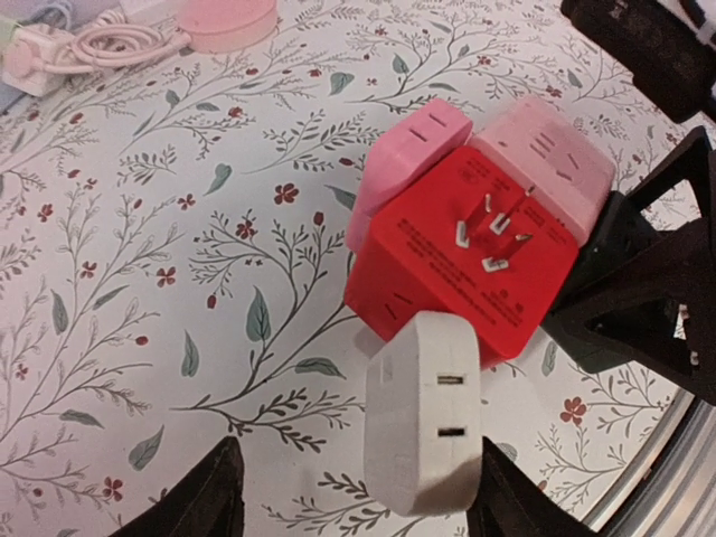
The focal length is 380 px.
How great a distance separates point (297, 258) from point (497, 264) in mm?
137

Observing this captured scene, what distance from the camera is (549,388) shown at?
198 millimetres

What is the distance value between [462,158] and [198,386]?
6.83 inches

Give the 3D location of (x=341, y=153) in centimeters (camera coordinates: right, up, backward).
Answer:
(-0.9, 7.7, -26.1)

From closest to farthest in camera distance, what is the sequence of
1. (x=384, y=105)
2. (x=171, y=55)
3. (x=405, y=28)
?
(x=384, y=105) < (x=171, y=55) < (x=405, y=28)

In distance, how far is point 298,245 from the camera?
0.229 m

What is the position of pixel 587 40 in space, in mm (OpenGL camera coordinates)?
(306, 291, -377)

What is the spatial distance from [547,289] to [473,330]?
0.034 m

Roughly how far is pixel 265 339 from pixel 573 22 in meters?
0.200

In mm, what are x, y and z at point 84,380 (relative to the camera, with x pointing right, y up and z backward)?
(-163, -71, -184)

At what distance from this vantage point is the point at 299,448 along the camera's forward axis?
18.0 cm

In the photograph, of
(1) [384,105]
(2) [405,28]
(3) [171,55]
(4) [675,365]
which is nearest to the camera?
(4) [675,365]

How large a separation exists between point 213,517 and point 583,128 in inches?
14.96

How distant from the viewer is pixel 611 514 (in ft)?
0.541

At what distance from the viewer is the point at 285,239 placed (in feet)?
0.755

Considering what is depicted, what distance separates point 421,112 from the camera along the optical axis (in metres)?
0.127

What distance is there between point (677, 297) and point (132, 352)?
25.4 cm

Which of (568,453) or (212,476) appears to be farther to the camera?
(568,453)

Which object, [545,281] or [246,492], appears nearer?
[545,281]

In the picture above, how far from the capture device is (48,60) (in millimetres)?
239

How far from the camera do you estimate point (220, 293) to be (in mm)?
213

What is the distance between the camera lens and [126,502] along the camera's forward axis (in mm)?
157

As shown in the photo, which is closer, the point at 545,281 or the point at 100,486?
the point at 545,281
